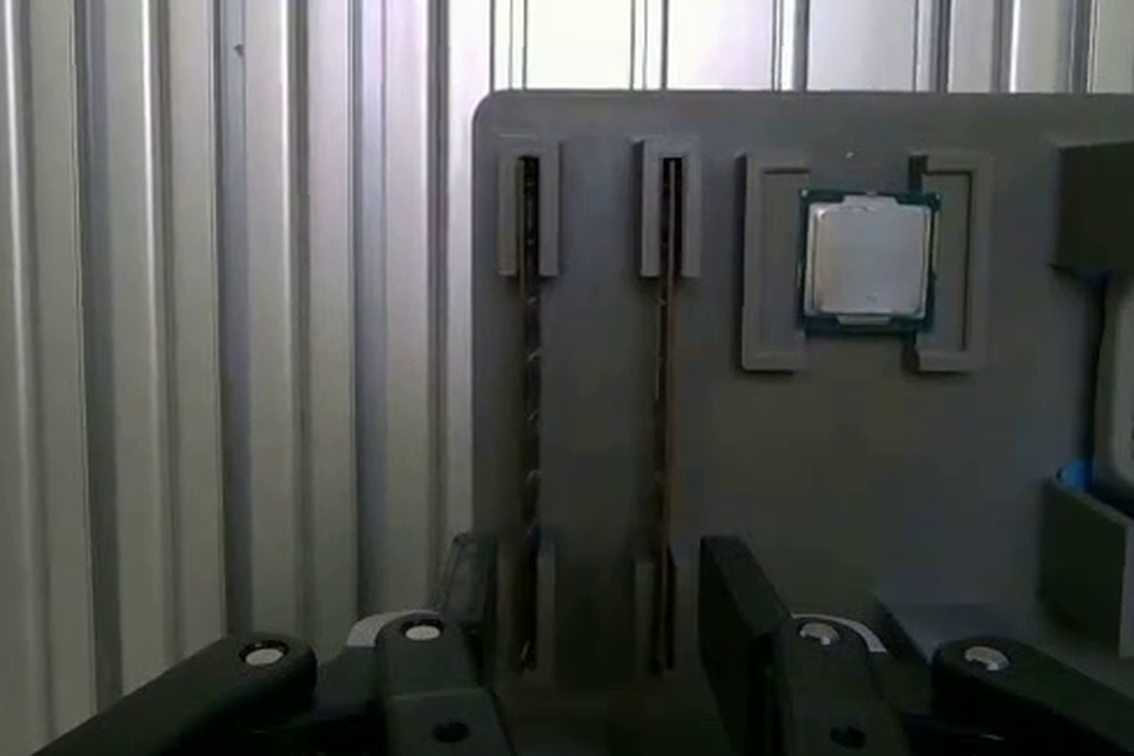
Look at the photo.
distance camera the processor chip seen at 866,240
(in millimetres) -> The distance from the camera to the processor chip seen at 866,240 is 238 millimetres.
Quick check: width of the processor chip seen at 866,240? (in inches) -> The processor chip seen at 866,240 measures 1.3 inches across.
